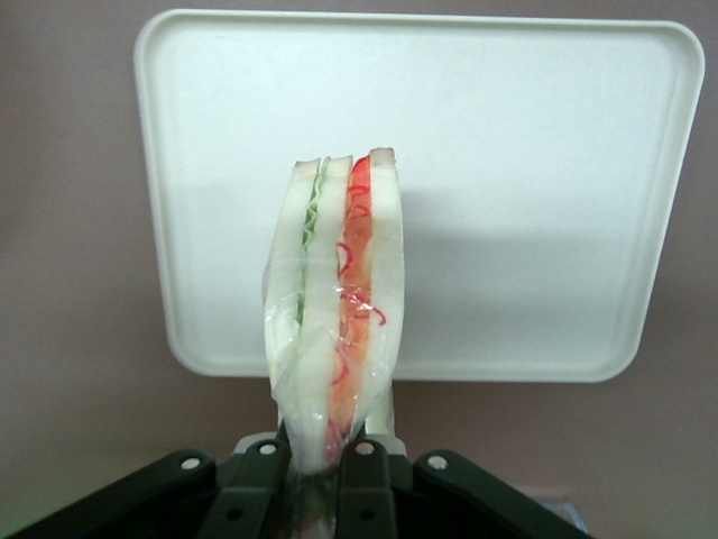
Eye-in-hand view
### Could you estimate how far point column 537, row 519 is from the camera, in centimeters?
9.0 cm

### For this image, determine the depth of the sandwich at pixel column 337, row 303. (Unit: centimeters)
14.3 cm

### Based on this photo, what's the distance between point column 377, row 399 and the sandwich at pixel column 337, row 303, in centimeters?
3.3 cm

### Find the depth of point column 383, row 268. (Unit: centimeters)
15.0 cm

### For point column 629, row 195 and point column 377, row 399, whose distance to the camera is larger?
Point column 629, row 195

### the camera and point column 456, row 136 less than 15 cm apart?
No

